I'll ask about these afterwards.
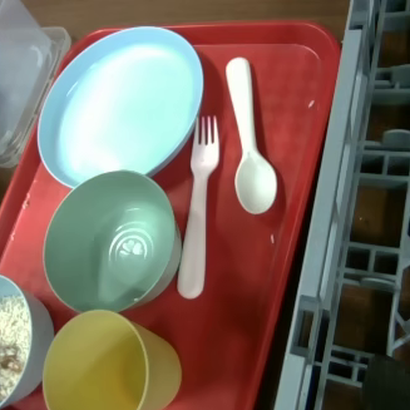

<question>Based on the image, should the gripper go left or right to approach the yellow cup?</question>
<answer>Left.</answer>
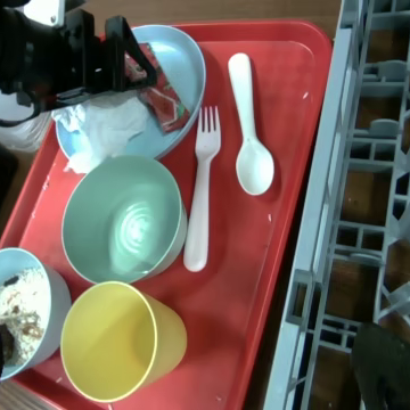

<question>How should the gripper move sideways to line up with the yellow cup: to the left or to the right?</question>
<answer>Left.</answer>
